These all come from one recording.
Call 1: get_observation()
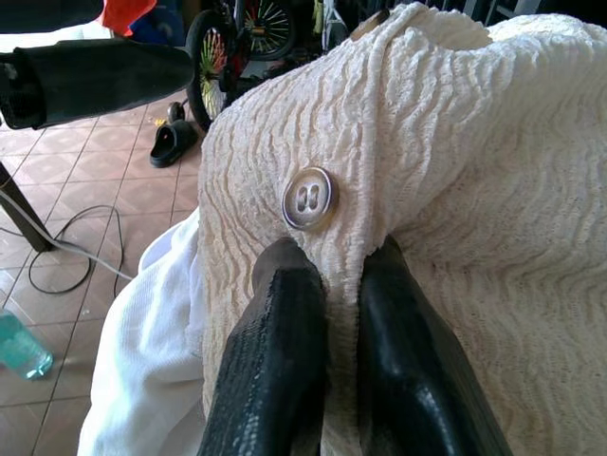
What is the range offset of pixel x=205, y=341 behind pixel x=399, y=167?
3.7 cm

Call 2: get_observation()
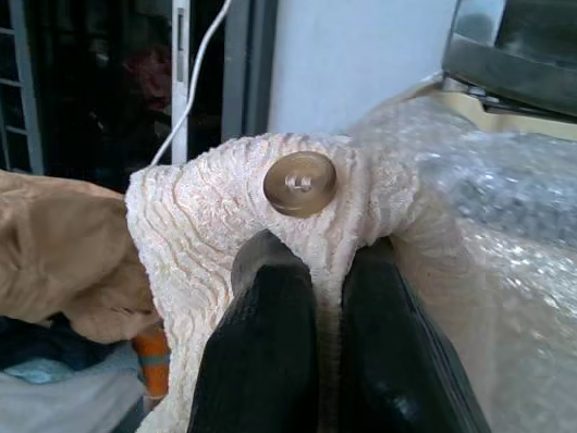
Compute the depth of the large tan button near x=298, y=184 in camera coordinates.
7.8 cm

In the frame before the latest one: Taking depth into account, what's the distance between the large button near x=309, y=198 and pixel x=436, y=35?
6.6 cm

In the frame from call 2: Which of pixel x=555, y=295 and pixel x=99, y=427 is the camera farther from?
Pixel x=99, y=427

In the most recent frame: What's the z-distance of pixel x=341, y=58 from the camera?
85.2 cm

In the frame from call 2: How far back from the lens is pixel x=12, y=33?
114.8 cm

